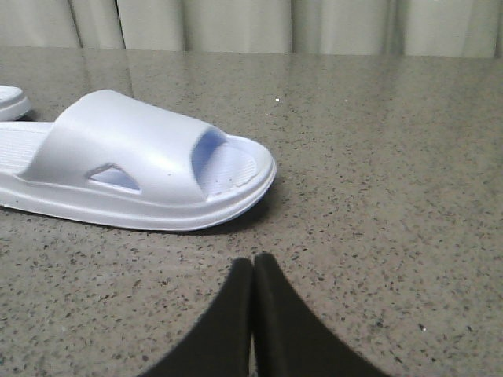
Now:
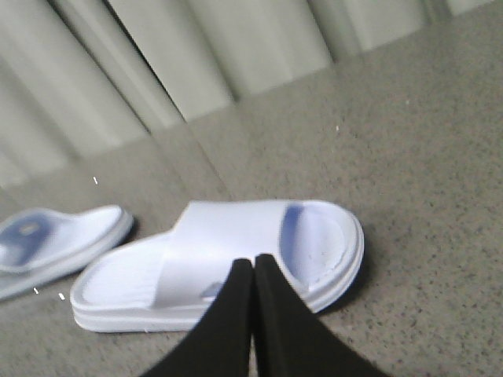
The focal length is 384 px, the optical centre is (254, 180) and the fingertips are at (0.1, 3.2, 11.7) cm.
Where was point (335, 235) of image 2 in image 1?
[248, 166]
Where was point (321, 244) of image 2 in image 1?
[231, 173]
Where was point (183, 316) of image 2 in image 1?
[57, 197]
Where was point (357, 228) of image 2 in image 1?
[273, 163]
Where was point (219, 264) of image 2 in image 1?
[117, 149]
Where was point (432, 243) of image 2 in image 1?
[332, 204]
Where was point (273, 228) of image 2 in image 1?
[190, 138]
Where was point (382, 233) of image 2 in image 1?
[290, 186]
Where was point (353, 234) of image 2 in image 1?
[267, 164]
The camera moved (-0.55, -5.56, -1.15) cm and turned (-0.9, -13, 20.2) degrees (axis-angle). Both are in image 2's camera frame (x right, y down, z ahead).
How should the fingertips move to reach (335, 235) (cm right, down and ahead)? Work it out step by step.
In image 1: (248, 166)
Lens distortion: small
Without the rotation = (248, 166) rotated by (0.9, 13, -20.2) degrees = (329, 147)
Shift in y = 147 - 235 = -88 px
Pixels from centre = 147 - 180 = -33 px
Depth = (focal length × move down - pixels from centre × move ahead) / shift = (384 × (-5.56) - (-33) × (-1.15)) / (-88) = (-2135.04 - 37.95) / (-88) = -2172.99 / (-88) = 24.7 cm
Right of the camera = (x - centre x) × depth / focal length = (335 - 254) × 24.7 / 384 = 5.2 cm
Down from the camera = (y - centre y) × depth / focal length = (235 - 180) × 24.7 / 384 = 3.5 cm
Offset = (right, down, depth) - fingertips = (5.2, 3.5, 24.7) - (0.1, 3.2, 11.7) = (5.1, 0.3, 13.0) cm
If I closed now, would that point be between the fingertips? no
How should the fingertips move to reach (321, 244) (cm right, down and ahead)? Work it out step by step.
In image 1: (231, 173)
Lens distortion: small
Without the rotation = (231, 173) rotated by (0.9, 13, -20.2) degrees = (315, 160)
Shift in y = 160 - 244 = -84 px
Pixels from centre = 160 - 180 = -20 px
Depth = (focal length × move down - pixels from centre × move ahead) / shift = (384 × (-5.56) - (-20) × (-1.15)) / (-84) = (-2135.04 - 23) / (-84) = -2158.04 / (-84) = 25.7 cm
Right of the camera = (x - centre x) × depth / focal length = (321 - 254) × 25.7 / 384 = 4.5 cm
Down from the camera = (y - centre y) × depth / focal length = (244 - 180) × 25.7 / 384 = 4.3 cm
Offset = (right, down, depth) - fingertips = (4.5, 4.3, 25.7) - (0.1, 3.2, 11.7) = (4.4, 1.1, 14.0) cm
If I closed now, would that point be between the fingertips? no
